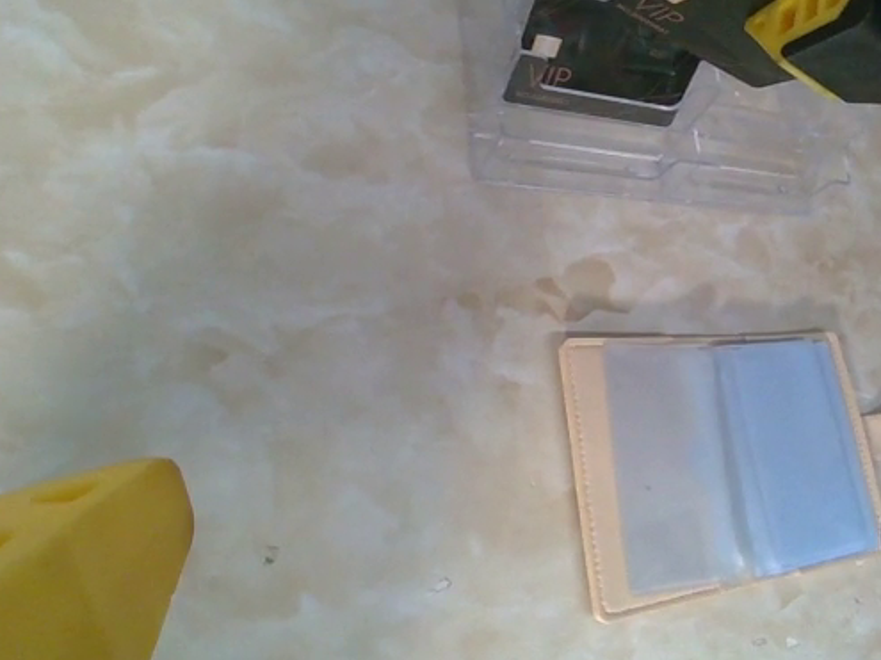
I want to know how far the card holder near (x=723, y=450) is from the camera. Answer in cm. 29.7 cm
For a two-finger grasp, how wide is the card holder near (x=723, y=450) in cm? 10.2 cm
